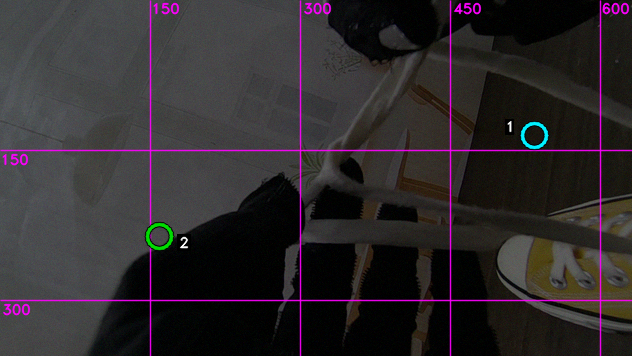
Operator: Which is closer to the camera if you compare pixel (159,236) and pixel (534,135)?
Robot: pixel (534,135)
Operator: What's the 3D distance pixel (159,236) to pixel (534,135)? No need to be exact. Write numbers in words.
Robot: four hundred eighty-five millimetres
